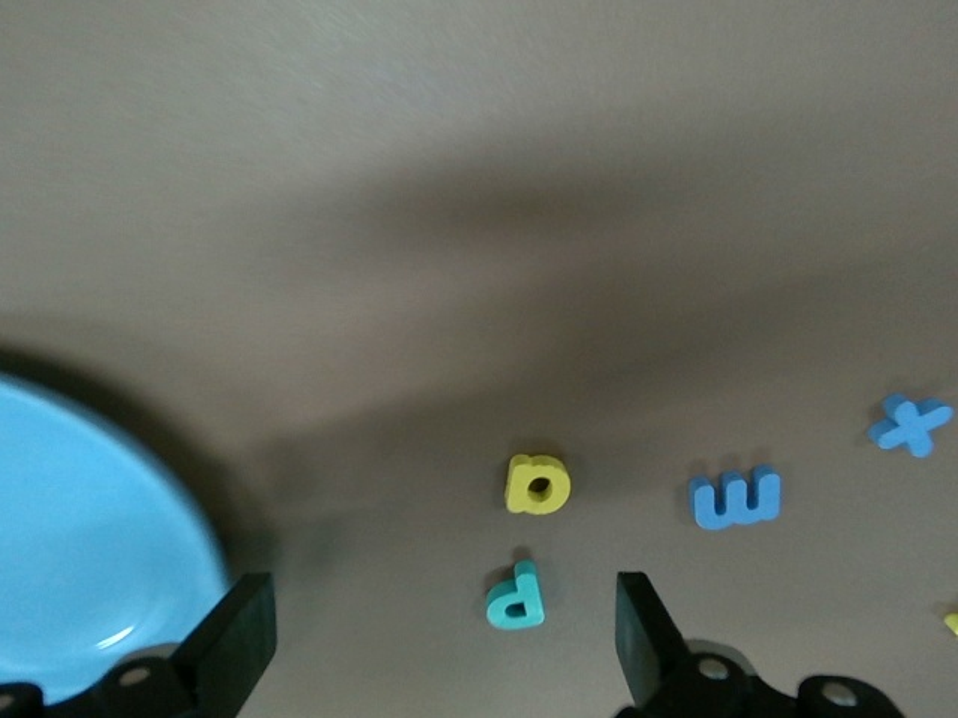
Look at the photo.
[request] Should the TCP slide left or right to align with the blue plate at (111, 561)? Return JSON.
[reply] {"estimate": "left"}
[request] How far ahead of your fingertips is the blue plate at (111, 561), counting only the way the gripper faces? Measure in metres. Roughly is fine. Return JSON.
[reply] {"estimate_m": 0.07}
